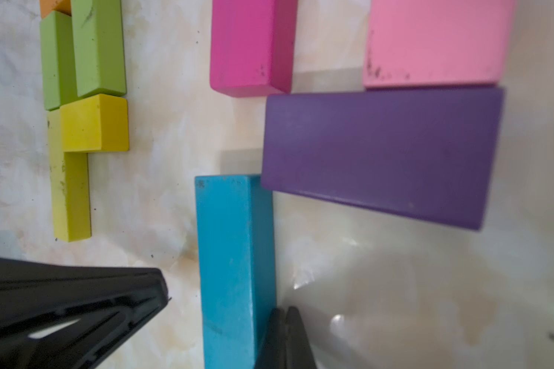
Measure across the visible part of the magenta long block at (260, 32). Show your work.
Physical size: about 3.1 cm
Edges: (211, 31), (295, 34)
Apparent size = sqrt((295 - 211)^2 + (34 - 31)^2) = 84 px
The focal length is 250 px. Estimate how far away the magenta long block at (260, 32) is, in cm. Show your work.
Depth = focal length * physical size / apparent size = 250 * 3.1 / 84 = 9.2 cm
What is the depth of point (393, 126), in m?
0.064
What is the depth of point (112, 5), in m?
0.147
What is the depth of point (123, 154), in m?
0.159
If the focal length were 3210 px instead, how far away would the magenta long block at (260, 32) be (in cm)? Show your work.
Depth = focal length * physical size / apparent size = 3210 * 3.1 / 84 = 118.5 cm
